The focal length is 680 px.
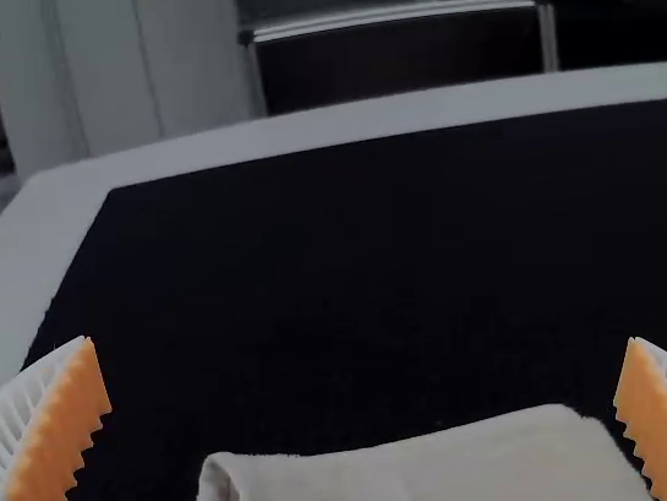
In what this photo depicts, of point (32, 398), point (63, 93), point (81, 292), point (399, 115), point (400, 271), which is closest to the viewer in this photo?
point (32, 398)

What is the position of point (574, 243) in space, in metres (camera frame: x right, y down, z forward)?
(0.207, -0.006, 0.553)

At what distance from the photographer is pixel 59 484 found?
0.324 ft

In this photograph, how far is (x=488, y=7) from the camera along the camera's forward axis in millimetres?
1557

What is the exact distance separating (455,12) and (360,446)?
1.397 meters

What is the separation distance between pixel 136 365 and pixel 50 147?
3219mm

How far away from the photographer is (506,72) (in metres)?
1.635

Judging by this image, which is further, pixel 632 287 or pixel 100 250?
pixel 100 250

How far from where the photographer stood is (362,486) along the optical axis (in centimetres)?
32.0

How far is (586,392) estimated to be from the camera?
0.386m

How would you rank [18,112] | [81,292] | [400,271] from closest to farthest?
[400,271]
[81,292]
[18,112]

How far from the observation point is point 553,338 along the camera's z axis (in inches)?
17.41

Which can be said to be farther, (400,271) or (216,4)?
(216,4)

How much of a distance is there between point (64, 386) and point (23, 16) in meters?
3.550

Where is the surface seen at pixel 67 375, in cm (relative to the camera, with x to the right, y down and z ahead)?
(-4.8, 2.2, 11.0)

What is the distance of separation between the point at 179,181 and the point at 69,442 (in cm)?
77.0

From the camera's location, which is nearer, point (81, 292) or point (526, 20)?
point (81, 292)

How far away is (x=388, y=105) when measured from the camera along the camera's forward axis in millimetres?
1046

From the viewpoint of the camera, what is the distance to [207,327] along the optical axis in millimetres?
529

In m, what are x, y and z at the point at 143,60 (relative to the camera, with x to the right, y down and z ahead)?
(-1.029, -1.012, 3.359)

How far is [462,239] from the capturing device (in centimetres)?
59.3

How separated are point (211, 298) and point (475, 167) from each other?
33.8 cm

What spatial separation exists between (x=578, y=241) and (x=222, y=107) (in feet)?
10.315
